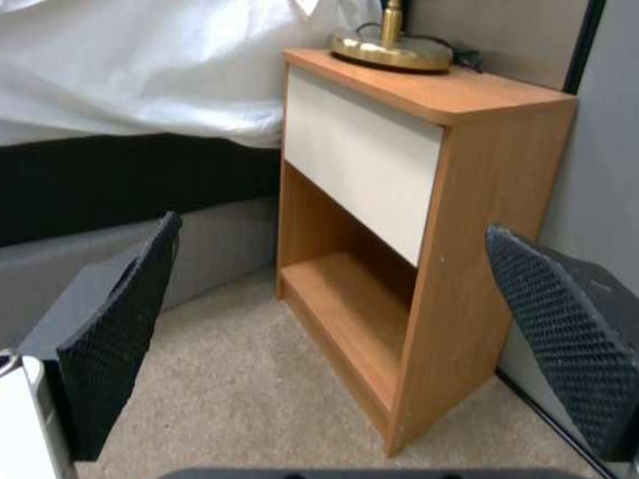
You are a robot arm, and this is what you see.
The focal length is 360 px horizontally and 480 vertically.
Operator: The point at 319,329 or the point at 449,459: which one is farther away from the camera?
Robot: the point at 319,329
Operator: Along the camera's viewing axis, how much farther is the point at 284,205 than the point at 20,189, in cm?
Robot: 23.3 cm
Operator: From this vantage point, how far off is the point at 528,375, in cm?
Robot: 71.9 cm
Operator: How far back from the lens is the point at 597,127, in cm?
Robot: 56.0 cm
